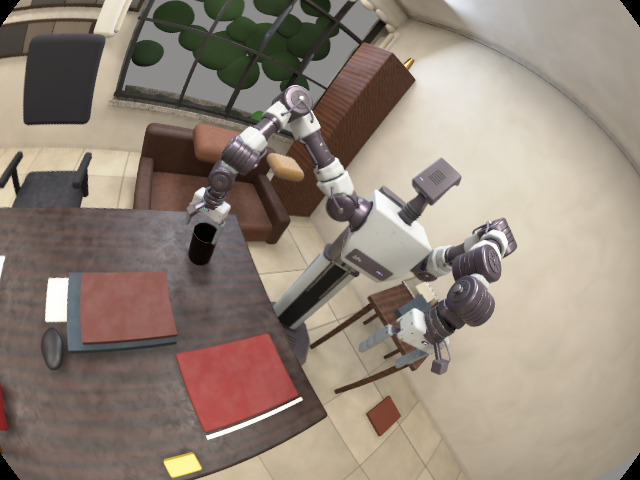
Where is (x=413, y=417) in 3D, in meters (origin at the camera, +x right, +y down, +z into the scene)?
(0.908, 1.724, 1.657)

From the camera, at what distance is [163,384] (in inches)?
17.77

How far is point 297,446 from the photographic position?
1.071 metres

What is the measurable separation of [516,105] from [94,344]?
9.252ft

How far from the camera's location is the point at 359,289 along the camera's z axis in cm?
245.7

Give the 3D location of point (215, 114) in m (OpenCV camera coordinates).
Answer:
(-1.205, -1.447, 2.213)

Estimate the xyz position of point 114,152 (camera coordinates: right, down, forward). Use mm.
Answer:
(-2273, -968, 1714)

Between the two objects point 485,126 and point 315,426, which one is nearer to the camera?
point 315,426

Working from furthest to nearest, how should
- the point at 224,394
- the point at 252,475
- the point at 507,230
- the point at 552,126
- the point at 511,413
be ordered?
the point at 511,413 > the point at 552,126 > the point at 252,475 > the point at 224,394 > the point at 507,230

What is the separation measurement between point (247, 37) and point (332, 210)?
2.921 metres

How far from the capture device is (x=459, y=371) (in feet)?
5.286

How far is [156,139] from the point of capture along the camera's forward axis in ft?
4.774

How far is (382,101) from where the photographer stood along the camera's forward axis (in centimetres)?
198.2

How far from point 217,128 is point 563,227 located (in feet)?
9.317

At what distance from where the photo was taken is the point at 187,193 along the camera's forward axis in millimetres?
1753

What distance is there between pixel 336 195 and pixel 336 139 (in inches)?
66.71

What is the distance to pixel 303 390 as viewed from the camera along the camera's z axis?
68.6 centimetres

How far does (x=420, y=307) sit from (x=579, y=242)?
4.678ft

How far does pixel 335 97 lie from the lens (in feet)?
6.613

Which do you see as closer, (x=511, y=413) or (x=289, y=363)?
(x=289, y=363)

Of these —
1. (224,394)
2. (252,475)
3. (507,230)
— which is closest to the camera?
(507,230)

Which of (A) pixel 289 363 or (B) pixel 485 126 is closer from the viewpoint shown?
(A) pixel 289 363

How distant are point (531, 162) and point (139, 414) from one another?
2553mm
